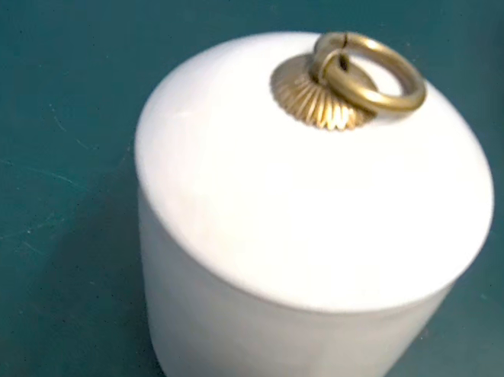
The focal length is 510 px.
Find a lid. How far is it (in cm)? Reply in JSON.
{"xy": [337, 220], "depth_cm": 9.3}
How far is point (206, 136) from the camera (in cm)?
10.1
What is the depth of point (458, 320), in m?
0.17
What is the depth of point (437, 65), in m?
0.26
